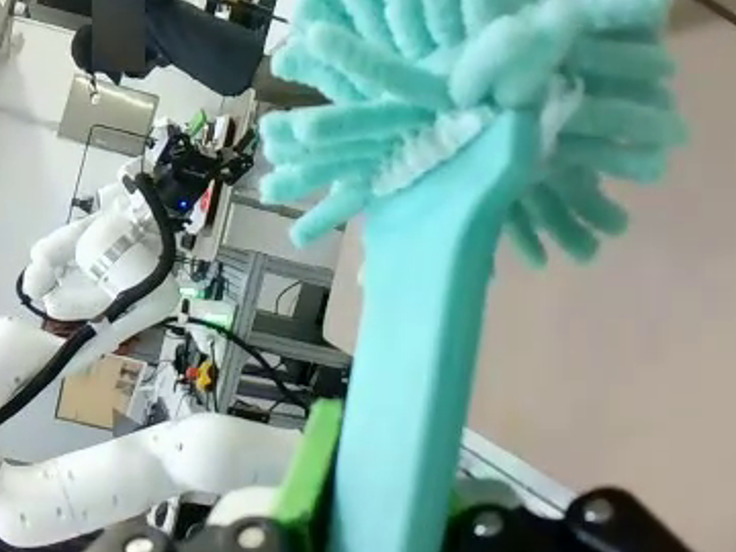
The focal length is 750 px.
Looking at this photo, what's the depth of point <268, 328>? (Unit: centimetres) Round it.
273 centimetres
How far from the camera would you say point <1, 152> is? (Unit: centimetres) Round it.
521 centimetres
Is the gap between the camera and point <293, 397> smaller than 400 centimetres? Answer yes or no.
yes
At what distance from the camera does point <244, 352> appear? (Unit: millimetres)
2339 millimetres
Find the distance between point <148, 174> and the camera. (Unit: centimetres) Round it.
102 centimetres
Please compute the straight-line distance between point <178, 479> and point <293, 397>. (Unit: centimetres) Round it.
172 centimetres
